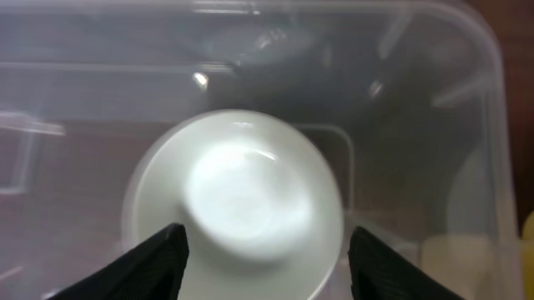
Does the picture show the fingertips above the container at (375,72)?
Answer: No.
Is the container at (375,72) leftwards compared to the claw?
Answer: No.
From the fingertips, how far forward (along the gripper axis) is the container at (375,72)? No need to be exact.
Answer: 17 cm.
